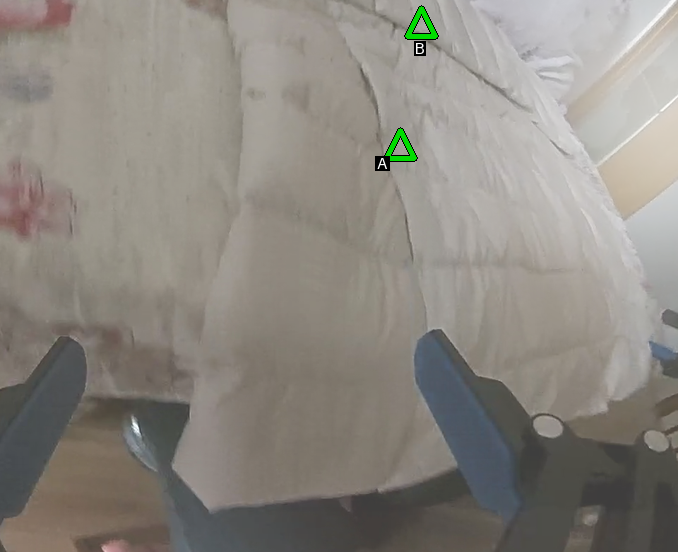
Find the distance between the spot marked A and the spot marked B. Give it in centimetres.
17.4
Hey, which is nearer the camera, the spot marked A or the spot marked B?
spot marked A
